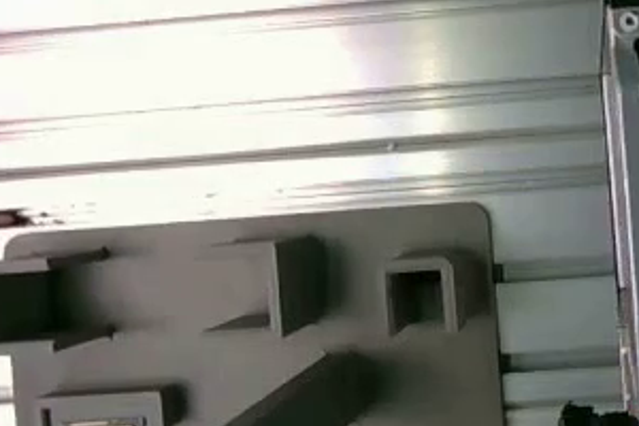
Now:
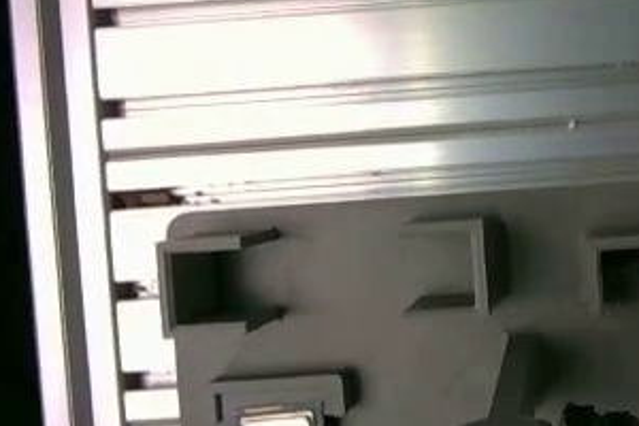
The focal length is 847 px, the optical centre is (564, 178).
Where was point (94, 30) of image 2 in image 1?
out of view
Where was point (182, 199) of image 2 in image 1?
[27, 220]
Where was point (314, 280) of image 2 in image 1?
[142, 298]
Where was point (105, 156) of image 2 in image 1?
out of view
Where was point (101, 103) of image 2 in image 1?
out of view
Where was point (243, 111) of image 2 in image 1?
[79, 136]
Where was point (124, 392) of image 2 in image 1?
out of view
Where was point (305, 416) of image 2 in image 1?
out of view
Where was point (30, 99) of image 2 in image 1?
out of view
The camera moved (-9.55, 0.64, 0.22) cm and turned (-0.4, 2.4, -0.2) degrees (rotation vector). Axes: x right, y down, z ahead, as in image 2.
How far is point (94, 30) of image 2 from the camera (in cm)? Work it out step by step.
Match in image 1: out of view, so can't triangulate
Depth by eye ≈ 36.9 cm
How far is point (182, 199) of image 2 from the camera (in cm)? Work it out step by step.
Match in image 1: (27, 220)
Lens distortion: too large to triangulate
Depth by eye ≈ 36.9 cm
